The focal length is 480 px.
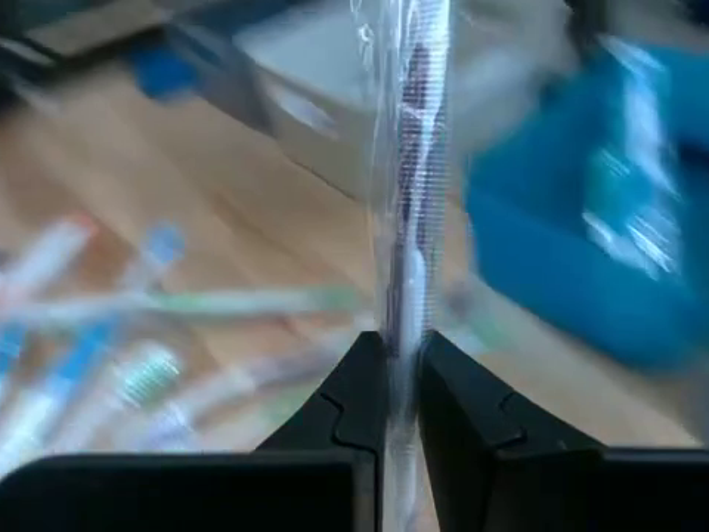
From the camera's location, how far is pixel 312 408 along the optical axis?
0.07 meters

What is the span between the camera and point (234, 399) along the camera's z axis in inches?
9.19

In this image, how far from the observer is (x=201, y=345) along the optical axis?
0.26 metres

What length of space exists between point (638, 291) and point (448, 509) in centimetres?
15.1

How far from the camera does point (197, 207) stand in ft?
1.13

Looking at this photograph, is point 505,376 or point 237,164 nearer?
point 505,376

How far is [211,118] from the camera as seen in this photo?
17.01 inches

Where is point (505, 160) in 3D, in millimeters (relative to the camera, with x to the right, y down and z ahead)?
(81, -57, 255)

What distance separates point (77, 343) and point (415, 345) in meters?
0.24

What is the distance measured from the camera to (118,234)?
1.093ft

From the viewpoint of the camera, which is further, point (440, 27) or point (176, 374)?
point (176, 374)

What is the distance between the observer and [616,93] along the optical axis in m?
0.28

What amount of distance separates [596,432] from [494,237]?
3.83 inches

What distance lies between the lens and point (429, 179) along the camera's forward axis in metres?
0.10

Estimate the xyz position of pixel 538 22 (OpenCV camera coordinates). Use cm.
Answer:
(13.7, -18.1, 35.1)

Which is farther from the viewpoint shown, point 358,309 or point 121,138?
point 121,138

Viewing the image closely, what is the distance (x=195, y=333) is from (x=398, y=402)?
197 millimetres

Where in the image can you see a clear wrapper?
(398, 192)
